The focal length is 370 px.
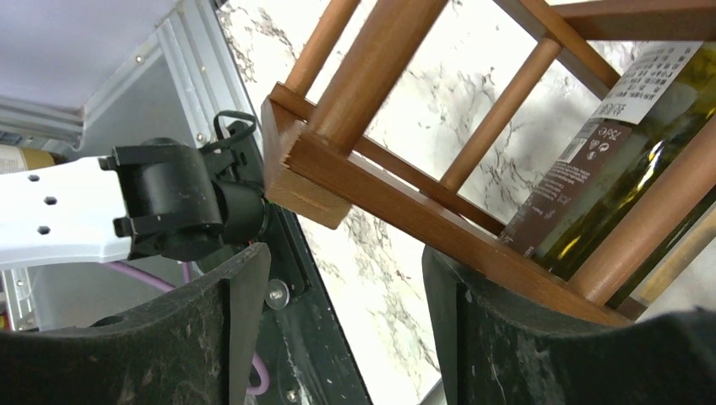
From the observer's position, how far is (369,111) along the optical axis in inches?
3.34

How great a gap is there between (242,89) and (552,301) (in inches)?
15.10

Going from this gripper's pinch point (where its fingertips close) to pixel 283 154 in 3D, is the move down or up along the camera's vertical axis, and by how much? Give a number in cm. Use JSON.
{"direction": "up", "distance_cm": 3.0}

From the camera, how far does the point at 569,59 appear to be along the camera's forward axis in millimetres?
198

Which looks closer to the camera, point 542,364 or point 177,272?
point 542,364

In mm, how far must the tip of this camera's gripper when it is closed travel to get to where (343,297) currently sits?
204

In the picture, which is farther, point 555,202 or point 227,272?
point 555,202

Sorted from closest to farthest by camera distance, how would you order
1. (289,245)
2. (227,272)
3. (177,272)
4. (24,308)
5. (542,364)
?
(542,364), (227,272), (289,245), (177,272), (24,308)

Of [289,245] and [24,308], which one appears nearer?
[289,245]

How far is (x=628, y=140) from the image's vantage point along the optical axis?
0.526ft

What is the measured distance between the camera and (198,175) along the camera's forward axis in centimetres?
27.6

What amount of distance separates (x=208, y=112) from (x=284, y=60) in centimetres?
11.8

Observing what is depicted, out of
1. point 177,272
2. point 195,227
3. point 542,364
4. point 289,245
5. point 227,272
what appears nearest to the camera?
point 542,364

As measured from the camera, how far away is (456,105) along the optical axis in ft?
0.994

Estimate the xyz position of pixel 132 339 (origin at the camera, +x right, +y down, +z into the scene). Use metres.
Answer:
(-0.037, 0.022, 0.059)

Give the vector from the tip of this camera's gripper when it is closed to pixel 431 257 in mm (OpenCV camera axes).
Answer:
(31, 0, -18)

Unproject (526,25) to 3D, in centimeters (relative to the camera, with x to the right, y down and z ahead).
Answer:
(8.8, -9.4, 19.2)

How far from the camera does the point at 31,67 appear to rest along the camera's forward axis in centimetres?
44.9

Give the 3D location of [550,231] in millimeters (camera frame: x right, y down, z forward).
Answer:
(90, 13, 172)

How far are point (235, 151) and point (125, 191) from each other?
0.159m

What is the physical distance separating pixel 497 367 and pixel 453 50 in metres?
0.290

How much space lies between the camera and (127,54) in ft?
1.595

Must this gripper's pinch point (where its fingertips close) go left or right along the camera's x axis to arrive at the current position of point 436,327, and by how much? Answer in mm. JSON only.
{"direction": "right", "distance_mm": 31}

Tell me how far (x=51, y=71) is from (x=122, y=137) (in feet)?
0.368

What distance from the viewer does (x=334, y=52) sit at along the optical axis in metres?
0.356

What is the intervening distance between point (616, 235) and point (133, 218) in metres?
0.263

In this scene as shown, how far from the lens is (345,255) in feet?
1.121
